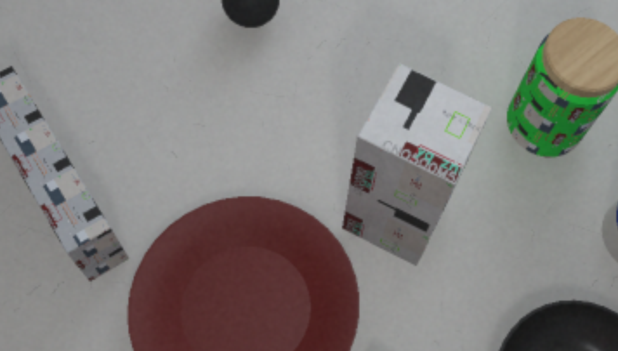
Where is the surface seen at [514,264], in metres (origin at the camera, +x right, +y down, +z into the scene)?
(0.189, 0.082, 0.791)

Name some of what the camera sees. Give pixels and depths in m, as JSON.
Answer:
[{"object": "jar", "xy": [566, 86], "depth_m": 0.708}]

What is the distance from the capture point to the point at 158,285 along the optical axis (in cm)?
76.8

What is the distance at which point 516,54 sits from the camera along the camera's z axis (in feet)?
2.865

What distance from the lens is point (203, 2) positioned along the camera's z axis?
0.888 m

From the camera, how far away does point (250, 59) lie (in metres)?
0.865

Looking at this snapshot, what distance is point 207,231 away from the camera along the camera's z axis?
786 millimetres

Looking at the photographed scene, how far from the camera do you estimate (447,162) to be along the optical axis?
604mm

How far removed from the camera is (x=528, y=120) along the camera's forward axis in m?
0.787

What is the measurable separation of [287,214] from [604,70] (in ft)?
0.996

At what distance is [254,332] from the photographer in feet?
2.501

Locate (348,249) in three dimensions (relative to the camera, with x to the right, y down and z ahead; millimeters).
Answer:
(36, 67, 795)
